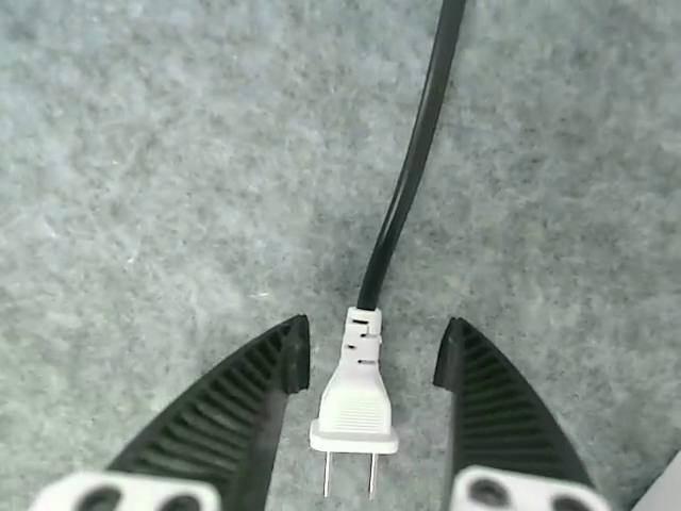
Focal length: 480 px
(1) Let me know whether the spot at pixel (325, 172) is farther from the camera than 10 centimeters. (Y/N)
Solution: Y
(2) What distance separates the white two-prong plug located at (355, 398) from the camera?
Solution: 12.9 centimeters.
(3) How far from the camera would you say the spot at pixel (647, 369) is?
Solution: Looks like 14.3 centimeters.
